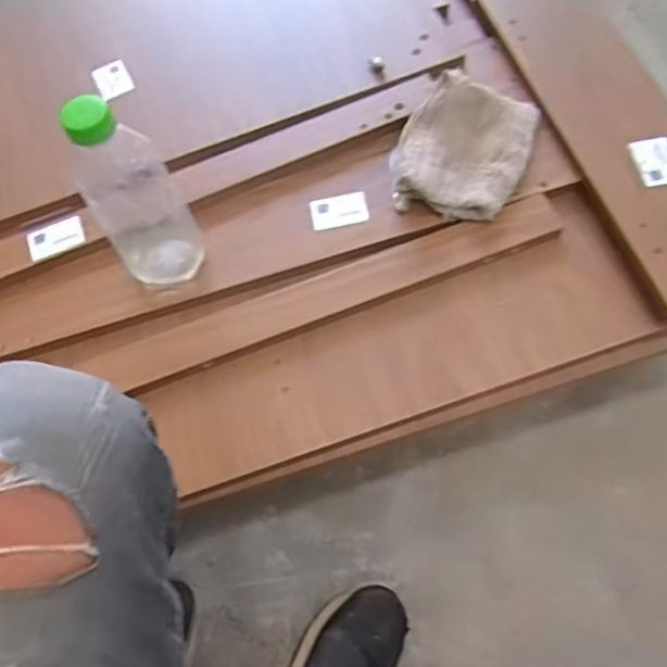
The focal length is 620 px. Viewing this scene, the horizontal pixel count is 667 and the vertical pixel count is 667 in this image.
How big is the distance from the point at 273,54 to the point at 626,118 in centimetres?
41.9

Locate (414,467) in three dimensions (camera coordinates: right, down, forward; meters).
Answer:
(0.094, 0.156, 0.725)

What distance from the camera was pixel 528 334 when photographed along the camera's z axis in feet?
2.03

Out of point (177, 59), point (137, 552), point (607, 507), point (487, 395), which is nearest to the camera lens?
point (137, 552)

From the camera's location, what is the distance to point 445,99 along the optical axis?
2.260 ft

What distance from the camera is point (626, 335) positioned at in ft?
1.98

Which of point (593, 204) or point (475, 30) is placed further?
point (475, 30)

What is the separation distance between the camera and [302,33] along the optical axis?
77.2 centimetres

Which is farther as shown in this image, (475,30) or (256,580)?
(475,30)

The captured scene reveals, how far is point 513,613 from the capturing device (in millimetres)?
641

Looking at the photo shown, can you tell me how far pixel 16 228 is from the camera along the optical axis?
714mm

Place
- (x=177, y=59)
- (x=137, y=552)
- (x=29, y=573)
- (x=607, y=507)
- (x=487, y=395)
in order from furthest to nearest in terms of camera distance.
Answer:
(x=177, y=59) > (x=607, y=507) > (x=487, y=395) > (x=137, y=552) > (x=29, y=573)

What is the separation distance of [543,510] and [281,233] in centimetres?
41.7

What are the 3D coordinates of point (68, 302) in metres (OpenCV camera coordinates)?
(-0.286, -0.034, 0.674)

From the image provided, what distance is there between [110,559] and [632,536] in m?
0.56

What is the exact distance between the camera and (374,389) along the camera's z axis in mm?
613

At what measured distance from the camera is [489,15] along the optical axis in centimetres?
77.9

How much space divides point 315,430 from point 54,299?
0.32 meters

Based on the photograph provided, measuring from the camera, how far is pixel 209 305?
0.67 meters

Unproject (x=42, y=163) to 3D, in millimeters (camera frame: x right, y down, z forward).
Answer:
(-348, -204, 745)

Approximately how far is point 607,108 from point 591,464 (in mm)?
397

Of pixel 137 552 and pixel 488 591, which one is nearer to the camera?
pixel 137 552

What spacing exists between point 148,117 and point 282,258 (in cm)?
27.2
